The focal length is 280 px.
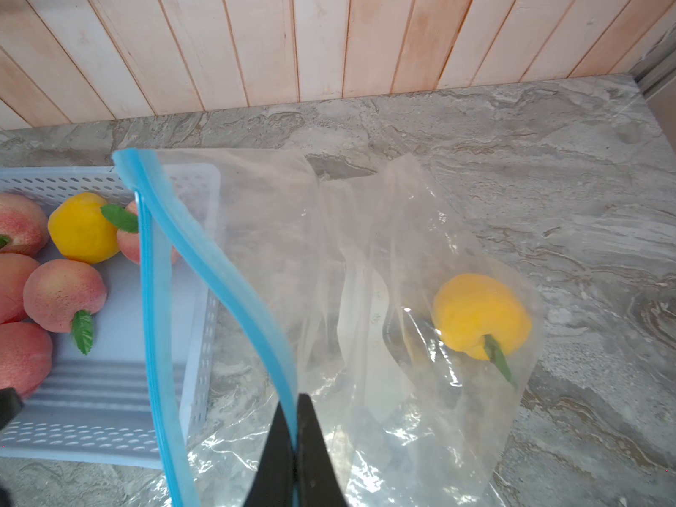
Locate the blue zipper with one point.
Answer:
(211, 271)

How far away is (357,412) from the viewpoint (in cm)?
29.7

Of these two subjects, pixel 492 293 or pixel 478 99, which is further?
pixel 478 99

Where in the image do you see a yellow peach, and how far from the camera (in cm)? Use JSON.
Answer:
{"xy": [480, 315], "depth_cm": 29.4}

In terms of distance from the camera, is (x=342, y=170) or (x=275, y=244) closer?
(x=275, y=244)

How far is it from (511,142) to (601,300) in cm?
20.6

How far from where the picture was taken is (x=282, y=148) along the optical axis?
400 mm

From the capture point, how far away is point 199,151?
39.4cm

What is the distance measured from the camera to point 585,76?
0.45m

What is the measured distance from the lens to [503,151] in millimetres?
415

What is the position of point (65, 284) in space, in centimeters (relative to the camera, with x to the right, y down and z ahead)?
(-28.4, 3.0, 25.6)

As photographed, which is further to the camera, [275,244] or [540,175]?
[540,175]

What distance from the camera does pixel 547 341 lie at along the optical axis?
33.4cm

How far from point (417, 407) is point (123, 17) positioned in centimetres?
52.4

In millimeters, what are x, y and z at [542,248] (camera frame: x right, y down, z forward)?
(234, -6, 369)

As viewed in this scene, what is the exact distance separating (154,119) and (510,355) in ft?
1.84

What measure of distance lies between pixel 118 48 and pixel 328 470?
481 mm

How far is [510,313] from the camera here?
0.30m

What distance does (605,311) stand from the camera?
0.35 meters
